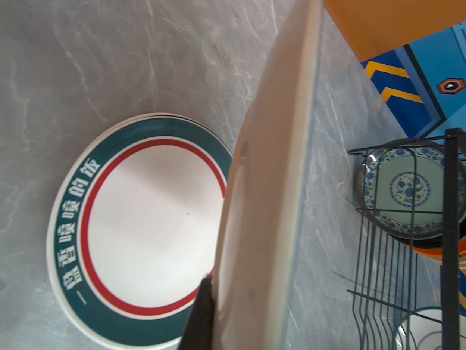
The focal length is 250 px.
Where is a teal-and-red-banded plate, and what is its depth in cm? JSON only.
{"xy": [132, 234], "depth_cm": 20.5}
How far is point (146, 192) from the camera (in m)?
0.216
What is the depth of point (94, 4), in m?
0.233
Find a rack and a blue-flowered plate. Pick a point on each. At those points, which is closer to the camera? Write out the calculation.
Rack: at (376, 285), depth ≈ 47.1 cm
Blue-flowered plate: at (401, 176), depth ≈ 42.1 cm
Compare the depths: 42.1 < 47.1
Closer to the camera: blue-flowered plate
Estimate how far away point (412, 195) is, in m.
0.403
